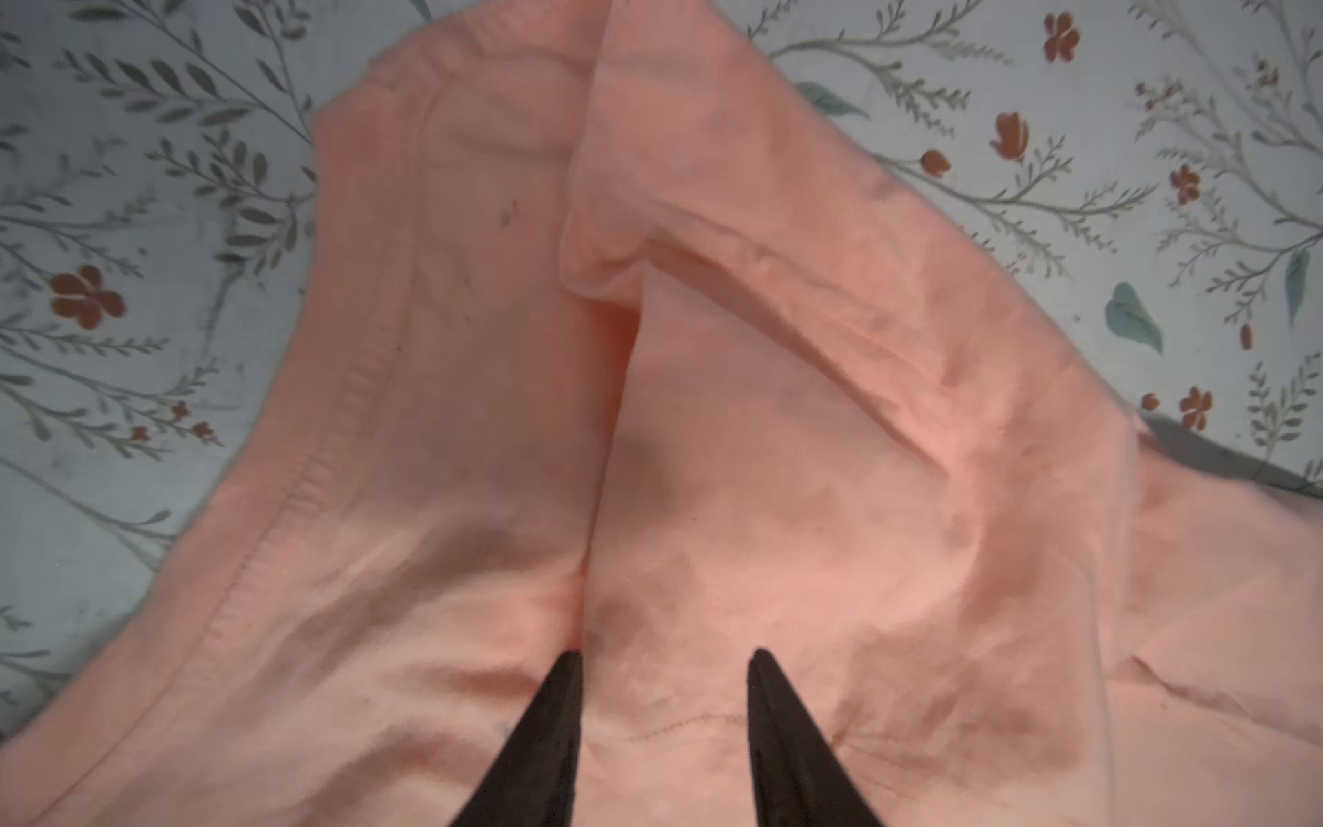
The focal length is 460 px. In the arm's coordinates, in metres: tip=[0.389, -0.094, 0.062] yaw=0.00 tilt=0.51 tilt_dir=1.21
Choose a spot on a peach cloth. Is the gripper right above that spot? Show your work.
Peach cloth: at (539, 346)
Spot straight below the gripper: (627, 595)
Offset right in the picture ≈ -0.025 m
Offset up in the picture ≈ 0.070 m
Picture right, in the arm's axes = (cos(yaw), sin(yaw)) = (cos(0.00), sin(0.00)) = (1.000, 0.000)
Picture up, in the arm's axes = (-sin(yaw), cos(yaw)) = (0.000, 1.000)
Move = offset right · picture right + offset up · picture up = -0.025 · (1.000, 0.000) + 0.070 · (0.000, 1.000) = (-0.025, 0.070) m
Goal = tip + move = (0.389, -0.094) + (-0.025, 0.070) = (0.364, -0.024) m
Length of the move = √((-0.025)² + 0.070²) = 0.074 m
Lined up (within 0.02 m)? 0.074 ≥ 0.02, so no
